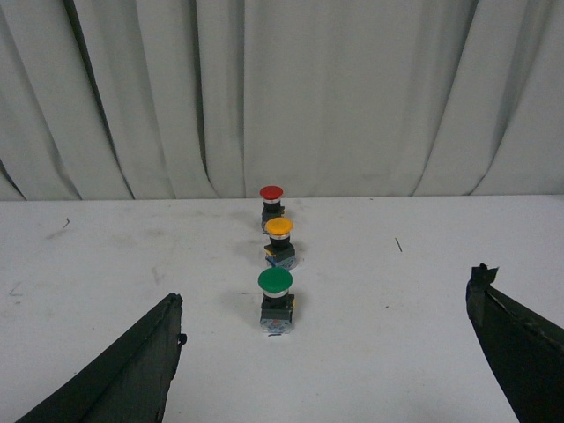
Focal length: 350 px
Which is nearest the camera out of point <397, 319> and point <511, 119>?
=> point <397, 319>
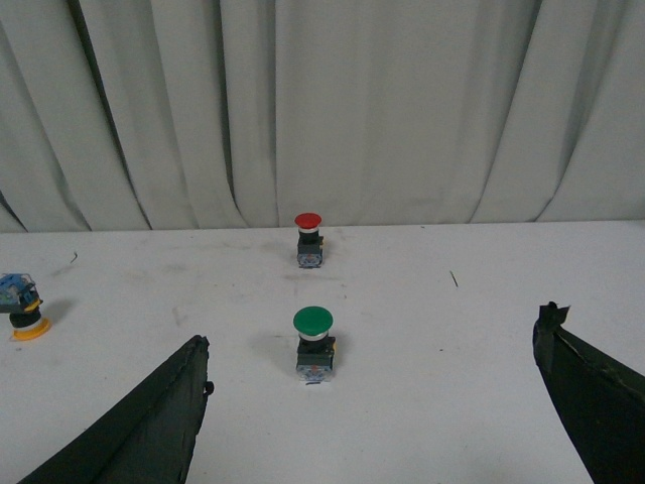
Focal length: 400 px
Which is nearest the camera out of point <296, 364> and point <534, 201>?
=> point <296, 364>
